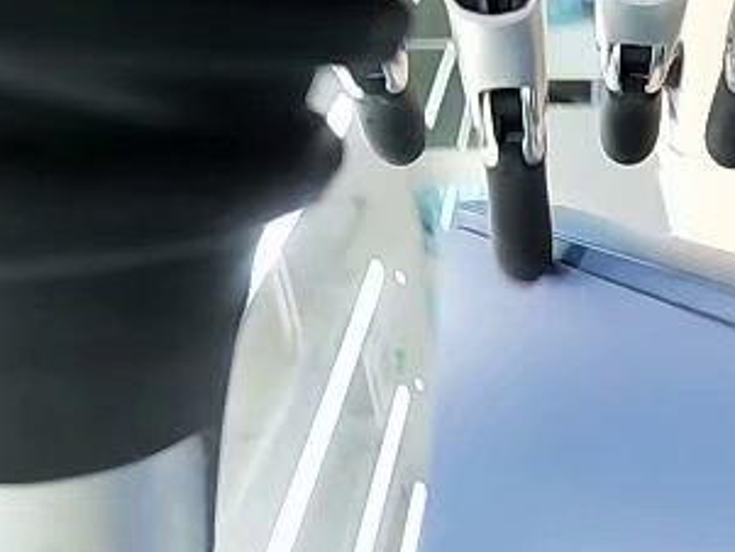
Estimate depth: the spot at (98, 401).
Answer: That's 6.7 centimeters.
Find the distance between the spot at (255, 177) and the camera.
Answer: It's roughly 6.4 centimeters from the lens.
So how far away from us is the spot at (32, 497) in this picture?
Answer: That's 6.9 centimeters.
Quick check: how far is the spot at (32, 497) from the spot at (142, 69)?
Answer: Approximately 3.8 centimeters.
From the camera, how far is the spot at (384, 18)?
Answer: The depth is 6.8 centimeters.
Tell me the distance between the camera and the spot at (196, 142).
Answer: About 5.9 centimeters from the camera.
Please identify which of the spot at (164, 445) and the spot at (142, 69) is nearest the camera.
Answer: Closer: the spot at (142, 69)
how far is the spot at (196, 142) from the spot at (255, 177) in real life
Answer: Close to 0.6 centimeters.
